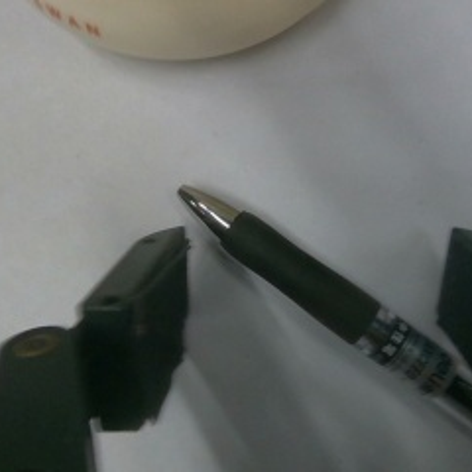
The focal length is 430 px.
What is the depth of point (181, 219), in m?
0.11
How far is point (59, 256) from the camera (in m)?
0.11
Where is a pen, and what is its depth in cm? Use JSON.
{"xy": [329, 297], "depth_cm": 9.7}
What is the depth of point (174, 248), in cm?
8.4
